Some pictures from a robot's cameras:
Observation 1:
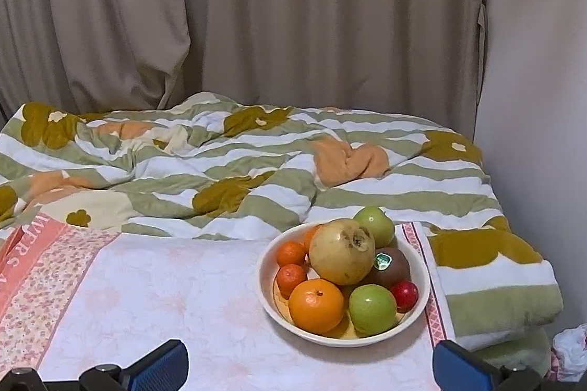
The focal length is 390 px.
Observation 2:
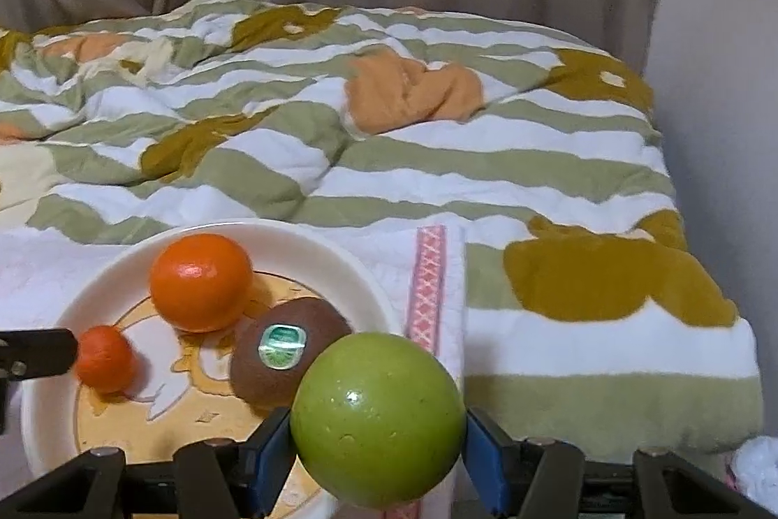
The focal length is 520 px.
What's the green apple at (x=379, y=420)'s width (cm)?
4.5cm
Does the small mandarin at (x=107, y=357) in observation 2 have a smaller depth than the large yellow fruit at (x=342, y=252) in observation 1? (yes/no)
Yes
